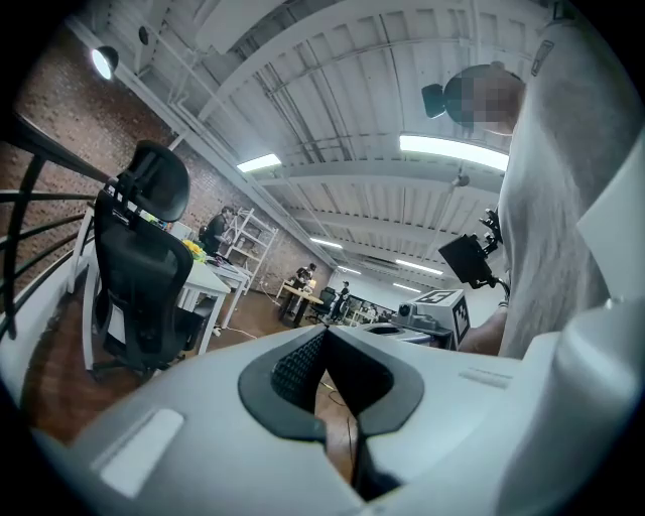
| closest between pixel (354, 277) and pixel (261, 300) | pixel (261, 300) |
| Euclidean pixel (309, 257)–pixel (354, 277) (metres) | 1.94 |
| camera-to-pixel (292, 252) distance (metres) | 5.59 |
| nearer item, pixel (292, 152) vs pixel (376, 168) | pixel (376, 168) |
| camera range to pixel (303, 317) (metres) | 4.21 |
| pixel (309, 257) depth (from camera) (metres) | 5.99 |
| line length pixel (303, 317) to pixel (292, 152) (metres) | 4.11 |
